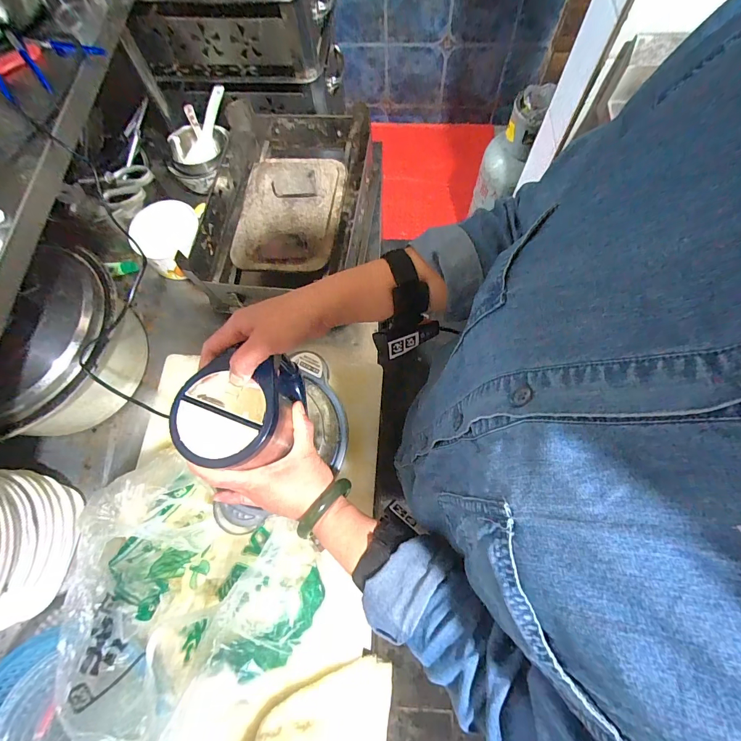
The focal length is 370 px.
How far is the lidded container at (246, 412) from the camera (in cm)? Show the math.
Edges: (171, 406), (306, 406)
Physical size across the view ≈ 14.3 cm
Size in pixels = 306 - 171 = 135 px
Distance from the camera = focal length * physical size / size in pixels = 370 * 14.3 / 135 = 39.2 cm
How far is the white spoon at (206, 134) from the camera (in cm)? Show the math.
Edges: (223, 86), (192, 164)
Physical size across the view ≈ 17.7 cm
Size in pixels = sqrt((223 - 192)^2 + (164 - 86)^2) = 84 px
Distance from the camera = focal length * physical size / size in pixels = 370 * 17.7 / 84 = 78.0 cm
